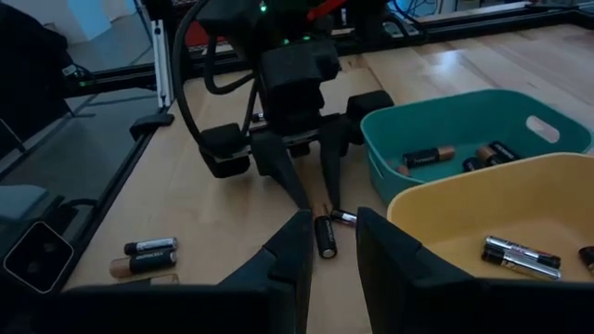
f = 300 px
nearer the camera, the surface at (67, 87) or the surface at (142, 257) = the surface at (142, 257)
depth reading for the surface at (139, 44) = 334.6 cm
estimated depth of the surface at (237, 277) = 6.1 cm
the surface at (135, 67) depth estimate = 60.4 cm
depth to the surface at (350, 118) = 30.4 cm
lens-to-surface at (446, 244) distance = 22.3 cm
